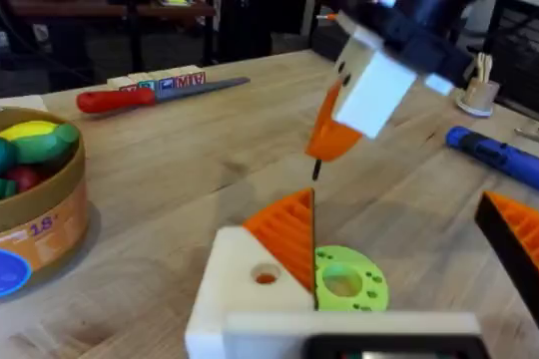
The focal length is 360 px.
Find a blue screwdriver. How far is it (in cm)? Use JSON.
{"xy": [528, 169], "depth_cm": 57.0}
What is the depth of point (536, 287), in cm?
11.9
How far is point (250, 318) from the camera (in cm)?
9.2
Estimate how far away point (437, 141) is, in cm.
65.7
